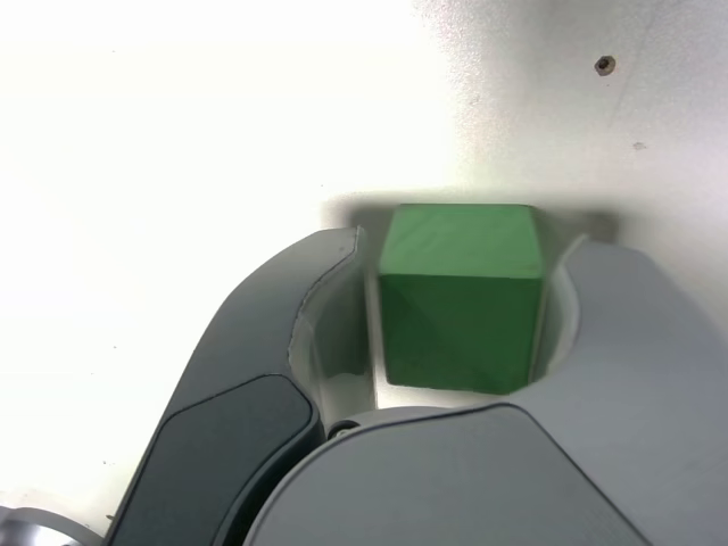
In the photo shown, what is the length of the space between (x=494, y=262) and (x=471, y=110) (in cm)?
4.4

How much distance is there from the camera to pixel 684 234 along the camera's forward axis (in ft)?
0.420

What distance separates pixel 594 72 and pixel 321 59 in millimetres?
71

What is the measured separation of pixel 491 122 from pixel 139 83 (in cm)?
10.8

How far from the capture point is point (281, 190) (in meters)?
0.149

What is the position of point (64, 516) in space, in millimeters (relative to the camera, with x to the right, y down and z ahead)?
(-247, 203, 366)

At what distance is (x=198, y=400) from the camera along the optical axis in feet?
0.238

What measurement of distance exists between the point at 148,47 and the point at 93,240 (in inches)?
3.41

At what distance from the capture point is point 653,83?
109mm

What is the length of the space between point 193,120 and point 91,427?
225 mm

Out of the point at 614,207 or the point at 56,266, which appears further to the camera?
the point at 56,266

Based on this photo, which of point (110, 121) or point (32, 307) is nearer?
point (110, 121)

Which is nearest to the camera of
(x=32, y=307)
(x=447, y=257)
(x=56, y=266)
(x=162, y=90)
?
(x=447, y=257)

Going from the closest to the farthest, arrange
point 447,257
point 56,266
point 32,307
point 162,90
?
1. point 447,257
2. point 162,90
3. point 56,266
4. point 32,307

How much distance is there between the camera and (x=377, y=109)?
5.00 inches

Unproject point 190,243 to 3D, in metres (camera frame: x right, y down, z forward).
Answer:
(-0.065, -0.011, 0.171)

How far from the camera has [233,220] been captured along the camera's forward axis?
6.30 inches

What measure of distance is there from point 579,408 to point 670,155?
0.092 metres

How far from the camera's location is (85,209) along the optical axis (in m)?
0.173

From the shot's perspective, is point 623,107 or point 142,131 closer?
point 623,107

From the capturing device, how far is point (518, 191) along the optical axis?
5.18 inches

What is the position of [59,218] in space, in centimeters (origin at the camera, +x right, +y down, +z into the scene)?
(-12.2, -2.2, 17.8)

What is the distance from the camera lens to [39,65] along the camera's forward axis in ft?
0.467
